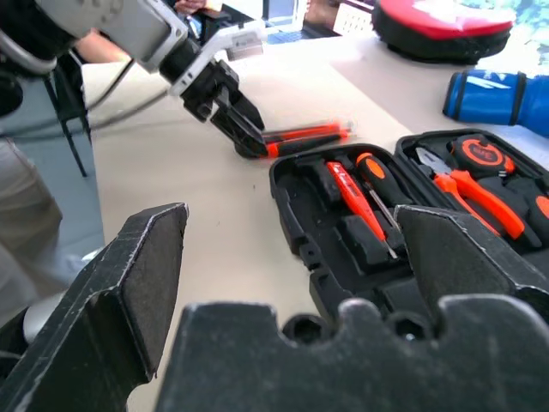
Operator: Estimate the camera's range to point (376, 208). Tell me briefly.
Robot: From the viewpoint of this photo, point (376, 208) is 306 mm away.
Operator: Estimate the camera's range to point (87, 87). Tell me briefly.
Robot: From the viewpoint of this photo, point (87, 87) is 460 mm away.
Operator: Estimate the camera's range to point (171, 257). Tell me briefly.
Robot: From the viewpoint of this photo, point (171, 257) is 85 mm away.
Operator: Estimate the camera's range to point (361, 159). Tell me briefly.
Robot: From the viewpoint of this photo, point (361, 159) is 339 mm away.
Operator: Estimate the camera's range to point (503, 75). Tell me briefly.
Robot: From the viewpoint of this photo, point (503, 75) is 428 mm away.
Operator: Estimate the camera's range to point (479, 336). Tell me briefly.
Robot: From the viewpoint of this photo, point (479, 336) is 49 mm away.
